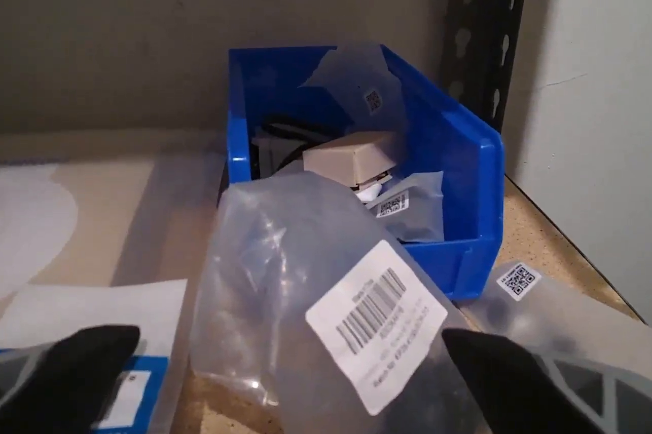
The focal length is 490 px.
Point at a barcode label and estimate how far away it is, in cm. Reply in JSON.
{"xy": [379, 320], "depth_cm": 13.0}
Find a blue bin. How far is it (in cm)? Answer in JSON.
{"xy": [451, 142], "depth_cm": 21.3}
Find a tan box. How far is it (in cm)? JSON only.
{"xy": [352, 159], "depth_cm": 24.2}
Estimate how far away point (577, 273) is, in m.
0.233
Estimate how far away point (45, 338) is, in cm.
12.5
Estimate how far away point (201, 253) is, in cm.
17.2
